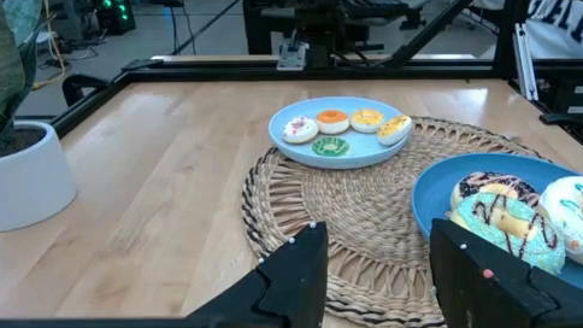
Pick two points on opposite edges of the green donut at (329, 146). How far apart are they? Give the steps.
Physical size: about 4.3 cm
Endpoints: (312, 146), (348, 146)
Apparent size = 348 - 312 = 36 px
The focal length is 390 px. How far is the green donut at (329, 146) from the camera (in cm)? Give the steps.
Distance from the camera = focal length * physical size / apparent size = 390 * 4.3 / 36 = 46.6 cm
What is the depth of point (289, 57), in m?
0.781
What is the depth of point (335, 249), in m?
0.348
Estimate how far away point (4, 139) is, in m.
0.368
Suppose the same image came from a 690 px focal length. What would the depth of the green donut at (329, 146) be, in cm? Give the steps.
Distance from the camera = focal length * physical size / apparent size = 690 * 4.3 / 36 = 82.4 cm
